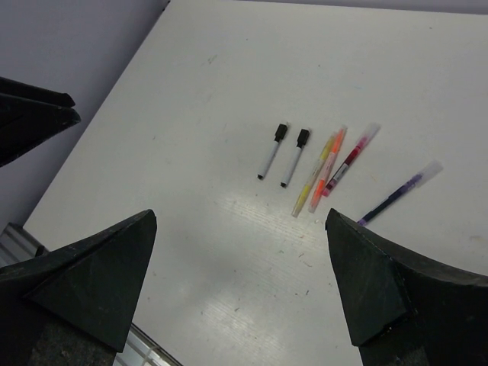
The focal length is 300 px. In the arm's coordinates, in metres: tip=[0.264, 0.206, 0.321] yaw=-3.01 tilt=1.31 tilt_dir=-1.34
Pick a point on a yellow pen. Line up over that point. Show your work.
Yellow pen: at (322, 158)
Spot straight below the gripper: (329, 280)
Error right in the picture ≈ 0.010 m (measured in the arm's xy plane; from this camera angle, the point appears left of the landing spot)
Error up in the picture ≈ 0.187 m
Picture right, in the arm's axes = (cos(yaw), sin(yaw)) = (cos(-3.01), sin(-3.01)) = (-0.991, -0.131)
Picture up, in the arm's axes = (-sin(yaw), cos(yaw)) = (0.131, -0.991)
Move = error right × picture right + error up × picture up = 0.010 × (-0.991, -0.131) + 0.187 × (0.131, -0.991) = (0.015, -0.187) m
Goal = tip + move = (0.264, 0.206) + (0.015, -0.187) = (0.279, 0.019) m
Distance to move = √(0.015² + (-0.187)²) = 0.188 m
Lined up before moving (within 0.02 m)? 0.188 ≥ 0.02, so no
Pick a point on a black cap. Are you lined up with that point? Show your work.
Black cap: at (303, 135)
Spot straight below the gripper: (329, 280)
Error right in the picture ≈ -0.017 m
Error up in the picture ≈ 0.231 m
Picture right, in the arm's axes = (cos(yaw), sin(yaw)) = (cos(-3.01), sin(-3.01)) = (-0.991, -0.131)
Picture up, in the arm's axes = (-sin(yaw), cos(yaw)) = (0.131, -0.991)
Move = error right × picture right + error up × picture up = -0.017 × (-0.991, -0.131) + 0.231 × (0.131, -0.991) = (0.047, -0.227) m
Goal = tip + move = (0.264, 0.206) + (0.047, -0.227) = (0.311, -0.021) m
Distance to move = √(0.047² + (-0.227)²) = 0.232 m
Lined up (within 0.02 m)? 0.232 ≥ 0.02, so no
